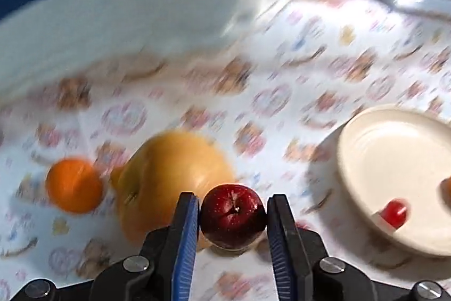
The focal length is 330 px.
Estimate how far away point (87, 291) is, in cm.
7.3
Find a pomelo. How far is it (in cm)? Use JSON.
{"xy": [171, 172], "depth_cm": 19.0}
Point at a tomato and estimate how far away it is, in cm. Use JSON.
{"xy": [395, 213], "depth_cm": 24.5}
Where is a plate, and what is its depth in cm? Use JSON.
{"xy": [358, 146], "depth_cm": 31.9}
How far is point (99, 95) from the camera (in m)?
0.25
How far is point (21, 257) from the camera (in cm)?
21.4
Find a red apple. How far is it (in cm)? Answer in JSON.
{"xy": [232, 214], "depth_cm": 12.1}
